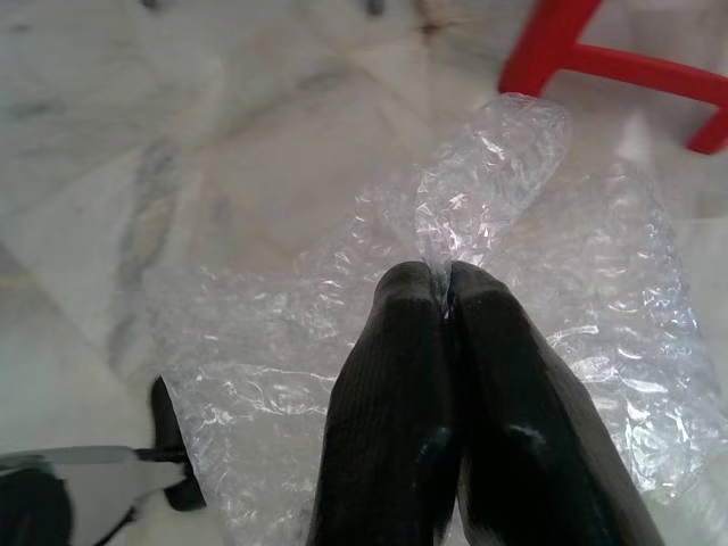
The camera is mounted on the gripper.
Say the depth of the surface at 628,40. 30.9 inches.
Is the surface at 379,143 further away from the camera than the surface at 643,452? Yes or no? Yes.
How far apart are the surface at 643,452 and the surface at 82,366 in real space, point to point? 31.7 inches.
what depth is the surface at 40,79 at 33.3 inches.
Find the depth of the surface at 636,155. 28.6 inches.
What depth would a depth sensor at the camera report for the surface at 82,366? 28.4 inches.
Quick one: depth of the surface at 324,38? 31.6 inches.
